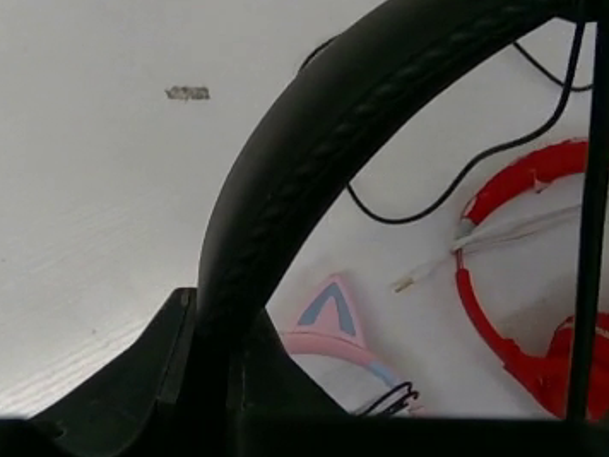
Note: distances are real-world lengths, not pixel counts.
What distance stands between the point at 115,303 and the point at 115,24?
0.669 feet

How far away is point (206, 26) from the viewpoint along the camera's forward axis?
490 millimetres

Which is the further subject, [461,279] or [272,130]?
[461,279]

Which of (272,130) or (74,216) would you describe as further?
(74,216)

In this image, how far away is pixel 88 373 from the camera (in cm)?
44.6

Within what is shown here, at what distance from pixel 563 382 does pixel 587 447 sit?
0.426m

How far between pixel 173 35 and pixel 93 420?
0.449 m

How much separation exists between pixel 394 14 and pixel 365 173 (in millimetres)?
381

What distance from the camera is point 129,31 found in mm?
484

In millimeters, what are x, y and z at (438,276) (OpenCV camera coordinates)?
(93, 33, 477)

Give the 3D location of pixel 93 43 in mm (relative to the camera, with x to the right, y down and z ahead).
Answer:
(-154, -135, 480)

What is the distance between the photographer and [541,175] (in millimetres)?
468

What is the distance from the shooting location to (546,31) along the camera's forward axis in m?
0.514

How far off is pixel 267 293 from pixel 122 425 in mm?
38

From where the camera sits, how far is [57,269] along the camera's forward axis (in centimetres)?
45.3

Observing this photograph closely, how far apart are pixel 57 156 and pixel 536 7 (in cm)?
42.1

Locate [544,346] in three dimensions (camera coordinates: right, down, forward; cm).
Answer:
(16.5, 8.1, 47.6)

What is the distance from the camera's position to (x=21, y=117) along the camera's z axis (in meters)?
0.467

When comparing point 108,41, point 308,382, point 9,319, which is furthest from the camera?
point 108,41

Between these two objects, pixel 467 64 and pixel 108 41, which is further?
pixel 108 41

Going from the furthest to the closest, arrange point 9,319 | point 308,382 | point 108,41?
point 108,41 > point 9,319 > point 308,382

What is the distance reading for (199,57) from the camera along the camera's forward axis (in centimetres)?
48.6

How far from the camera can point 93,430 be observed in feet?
0.234
